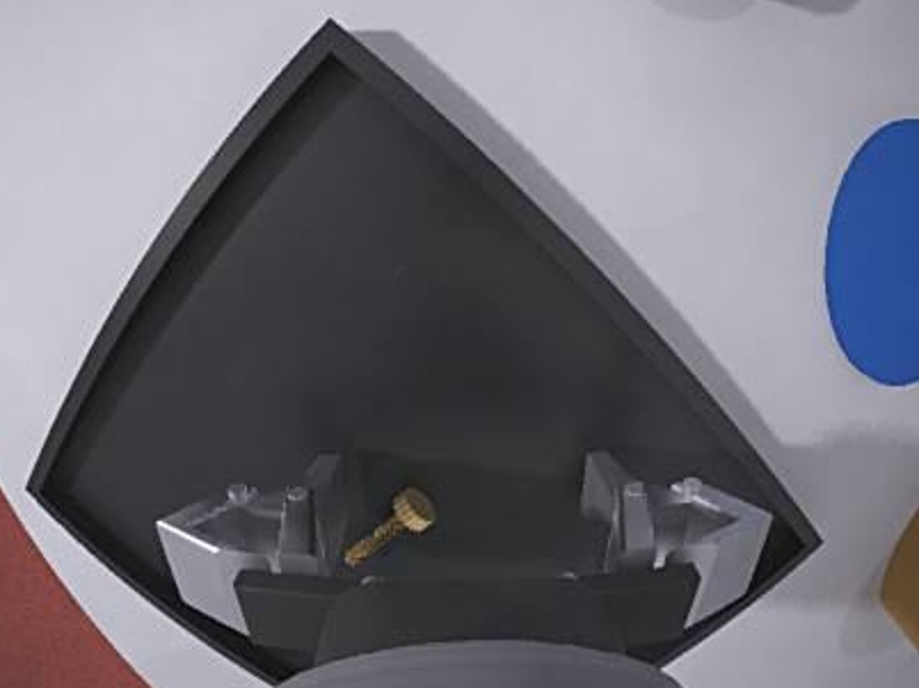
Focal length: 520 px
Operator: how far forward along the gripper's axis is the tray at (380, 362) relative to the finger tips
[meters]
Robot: 0.007 meters
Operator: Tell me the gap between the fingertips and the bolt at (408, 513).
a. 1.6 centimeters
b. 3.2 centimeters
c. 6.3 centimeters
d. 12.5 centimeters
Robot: a
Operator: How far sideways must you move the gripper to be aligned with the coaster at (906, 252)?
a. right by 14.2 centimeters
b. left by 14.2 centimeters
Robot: a
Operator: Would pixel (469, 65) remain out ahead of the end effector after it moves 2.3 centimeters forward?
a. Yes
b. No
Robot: b
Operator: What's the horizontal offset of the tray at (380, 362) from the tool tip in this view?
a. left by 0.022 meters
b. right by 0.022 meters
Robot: a
